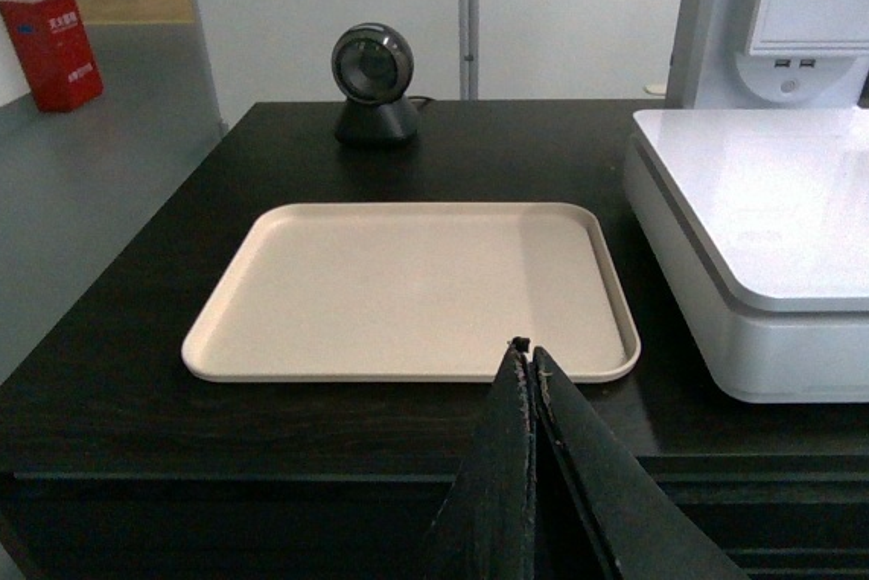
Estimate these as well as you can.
Prompt: Depth to the beige tray near <335, 291>, please. Report lengths in centimeters. No need to be exact.
Response: 48 cm

Prompt: distance from camera to the round barcode scanner near <372, 61> in centimeters? No need to be exact.
Response: 69 cm

Prompt: What gripper opening do I need for the round barcode scanner near <372, 61> in centimeters? No need to be exact.
Response: 8 cm

